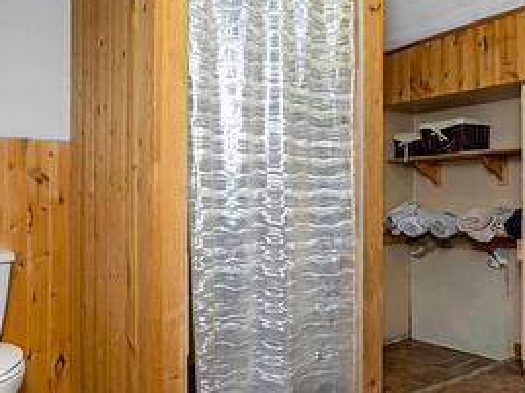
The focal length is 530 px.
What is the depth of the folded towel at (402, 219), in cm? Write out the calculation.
Edge pixels: (385, 227), (423, 227)
Real size ≈ 24.4 cm
Size in pixels = 423 − 385 = 38 px
Distance = focal length × real size / size in pixels = 530 × 24.4 / 38 = 340.3 cm
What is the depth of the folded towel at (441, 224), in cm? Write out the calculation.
Edge pixels: (427, 225), (458, 225)
Real size ≈ 18.8 cm
Size in pixels = 458 − 427 = 31 px
Distance = focal length × real size / size in pixels = 530 × 18.8 / 31 = 321.4 cm
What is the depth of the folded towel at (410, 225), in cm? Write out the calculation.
Edge pixels: (397, 227), (428, 227)
Real size ≈ 19.4 cm
Size in pixels = 428 − 397 = 31 px
Distance = focal length × real size / size in pixels = 530 × 19.4 / 31 = 331.7 cm
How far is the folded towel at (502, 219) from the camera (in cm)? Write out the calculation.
Edge pixels: (511, 204), (499, 235)
Real size ≈ 18.3 cm
Size in pixels = √((511 − 499)² + (235 − 204)²) = 33 px
Distance = focal length × real size / size in pixels = 530 × 18.3 / 33 = 293.9 cm
